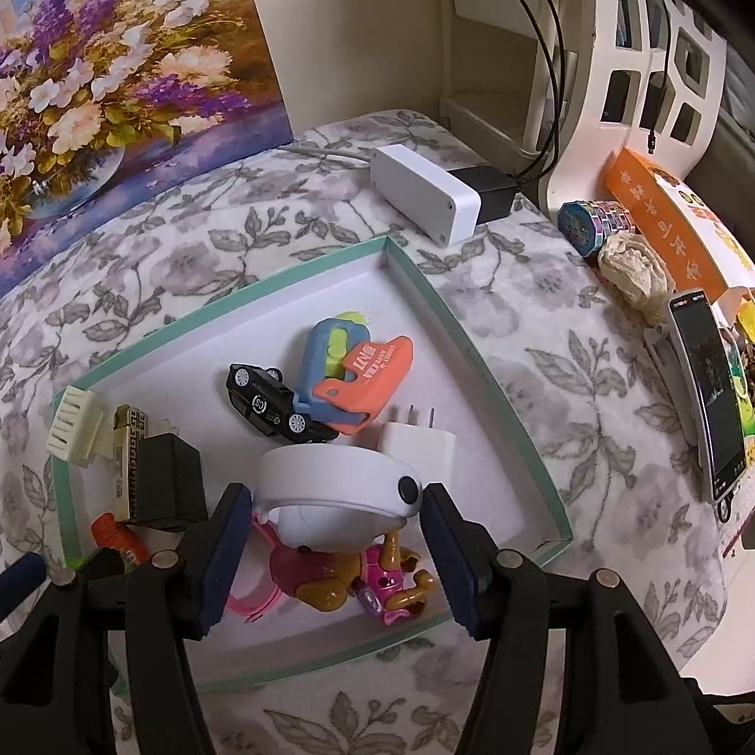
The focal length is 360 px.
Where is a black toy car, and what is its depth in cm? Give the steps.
Pixel: (260, 396)
Endpoints: (255, 427), (293, 392)
Size in pixels = √((293 - 255)² + (427 - 392)²) = 52 px
True size ≈ 3.0 cm
Distance = focal length × true size / size in pixels = 360 × 3.0 / 52 = 20.8 cm
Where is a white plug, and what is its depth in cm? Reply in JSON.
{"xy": [427, 449], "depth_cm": 17.4}
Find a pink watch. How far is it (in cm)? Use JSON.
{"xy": [244, 606], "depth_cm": 17.4}
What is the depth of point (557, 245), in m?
0.25
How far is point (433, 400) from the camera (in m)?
0.21
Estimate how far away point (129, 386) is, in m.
0.25
